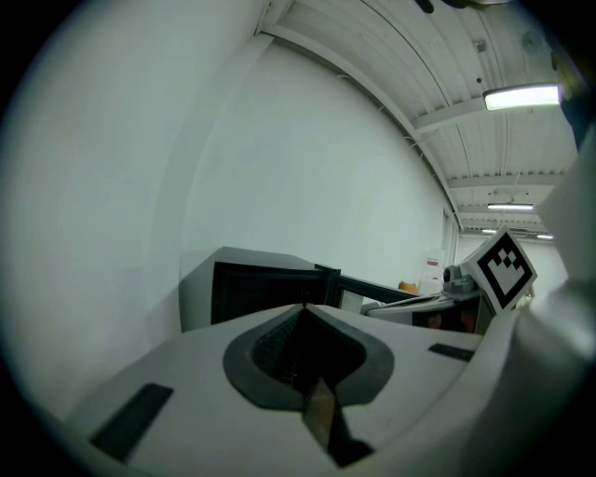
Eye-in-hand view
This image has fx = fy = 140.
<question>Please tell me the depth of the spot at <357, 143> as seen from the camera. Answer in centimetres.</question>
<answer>97.5 cm</answer>
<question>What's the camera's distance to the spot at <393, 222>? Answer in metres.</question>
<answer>1.251 m</answer>
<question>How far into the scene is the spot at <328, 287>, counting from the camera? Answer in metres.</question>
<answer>0.448 m</answer>
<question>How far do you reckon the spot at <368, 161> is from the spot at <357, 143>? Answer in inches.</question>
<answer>7.2 in</answer>
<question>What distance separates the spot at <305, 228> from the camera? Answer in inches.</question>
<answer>32.2 in</answer>
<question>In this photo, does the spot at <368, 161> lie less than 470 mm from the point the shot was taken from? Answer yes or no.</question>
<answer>no</answer>
